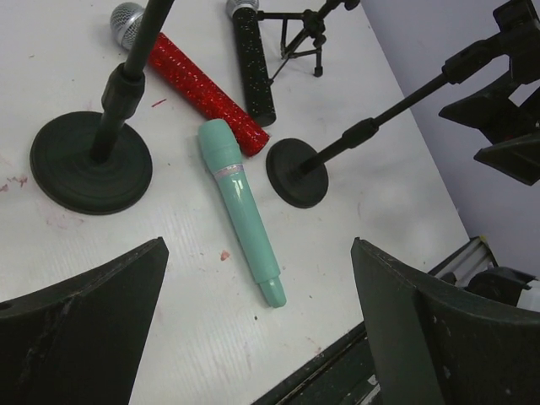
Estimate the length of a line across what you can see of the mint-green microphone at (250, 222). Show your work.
True size ≈ 23.4 cm
Edge pixels: (208, 121), (284, 304)
Size in the image = √((284 - 208)² + (304 - 121)²) = 198 px
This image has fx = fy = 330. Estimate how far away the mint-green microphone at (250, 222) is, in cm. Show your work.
Depth = focal length × true size / size in the image = 330 × 23.4 / 198 = 39.0 cm
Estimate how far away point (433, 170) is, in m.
0.77
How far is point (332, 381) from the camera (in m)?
0.42
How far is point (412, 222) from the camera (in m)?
0.65
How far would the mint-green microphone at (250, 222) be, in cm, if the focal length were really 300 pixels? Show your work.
Depth = focal length × true size / size in the image = 300 × 23.4 / 198 = 35.5 cm
